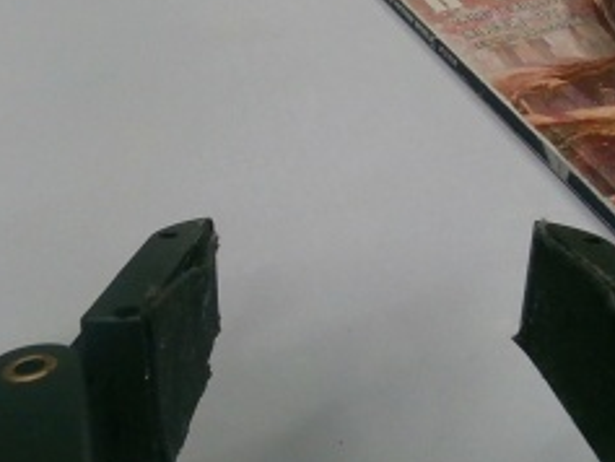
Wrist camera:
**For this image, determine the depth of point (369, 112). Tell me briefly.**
From the lens, point (369, 112) is about 7.9in away.

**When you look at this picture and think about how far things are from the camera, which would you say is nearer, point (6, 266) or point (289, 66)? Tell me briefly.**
From the camera's viewpoint, the closer of point (6, 266) and point (289, 66) is point (6, 266).

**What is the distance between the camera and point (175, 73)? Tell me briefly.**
The estimated depth of point (175, 73) from the camera is 8.1in.

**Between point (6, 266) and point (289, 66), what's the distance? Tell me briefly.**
In the real scene, point (6, 266) and point (289, 66) are separated by 4.8in, point to point.

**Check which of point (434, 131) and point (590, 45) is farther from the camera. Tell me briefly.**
Comparing how far point (434, 131) and point (590, 45) are from the camera, the farther is point (590, 45).

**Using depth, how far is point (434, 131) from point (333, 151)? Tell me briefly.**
The estimated distance from point (333, 151) to point (434, 131) is 1.5in.

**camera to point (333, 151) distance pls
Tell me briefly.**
Point (333, 151) sits 7.4in from the camera.

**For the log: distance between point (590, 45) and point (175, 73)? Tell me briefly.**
Point (590, 45) and point (175, 73) sit about 6.6in from each other.

